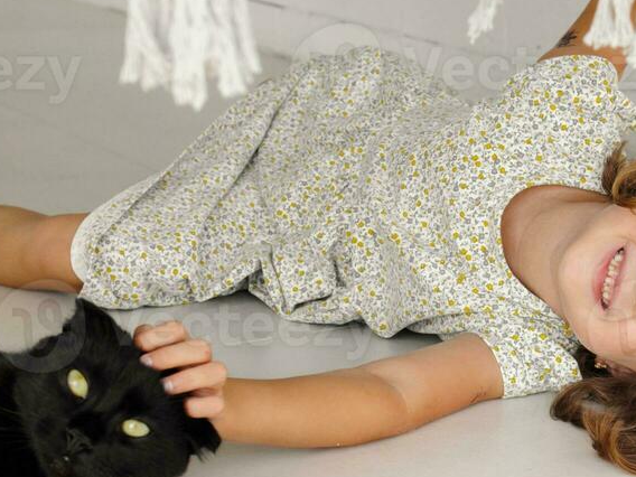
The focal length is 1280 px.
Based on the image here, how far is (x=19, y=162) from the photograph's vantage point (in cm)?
226

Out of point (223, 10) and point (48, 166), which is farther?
point (48, 166)

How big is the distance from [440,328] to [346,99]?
0.42 metres

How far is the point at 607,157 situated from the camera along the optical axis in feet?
5.15

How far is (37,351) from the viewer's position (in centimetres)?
107

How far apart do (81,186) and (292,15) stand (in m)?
1.49

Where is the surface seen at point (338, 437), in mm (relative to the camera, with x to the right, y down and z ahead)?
(20, 189, 1210)

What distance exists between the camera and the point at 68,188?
210 centimetres

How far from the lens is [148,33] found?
0.72 m

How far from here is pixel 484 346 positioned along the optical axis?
1.40 metres

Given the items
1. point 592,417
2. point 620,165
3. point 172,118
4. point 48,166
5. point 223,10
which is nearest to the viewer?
point 223,10

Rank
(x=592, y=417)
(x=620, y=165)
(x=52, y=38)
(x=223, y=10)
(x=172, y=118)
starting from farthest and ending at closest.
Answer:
(x=52, y=38)
(x=172, y=118)
(x=620, y=165)
(x=592, y=417)
(x=223, y=10)

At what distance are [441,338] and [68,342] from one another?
1.99ft

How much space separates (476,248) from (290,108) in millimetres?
437

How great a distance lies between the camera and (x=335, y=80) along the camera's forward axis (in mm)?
1828

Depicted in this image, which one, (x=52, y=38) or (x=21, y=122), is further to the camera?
(x=52, y=38)

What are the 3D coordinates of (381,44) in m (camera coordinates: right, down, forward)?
(0.16, -0.47, 3.15)

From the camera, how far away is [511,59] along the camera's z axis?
2.81m

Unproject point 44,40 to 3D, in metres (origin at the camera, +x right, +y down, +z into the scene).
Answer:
(-0.72, -0.52, 3.55)

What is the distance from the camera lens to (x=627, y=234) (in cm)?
130

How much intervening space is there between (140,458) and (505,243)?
624 millimetres

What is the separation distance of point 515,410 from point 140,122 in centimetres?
144

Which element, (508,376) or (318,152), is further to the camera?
(318,152)
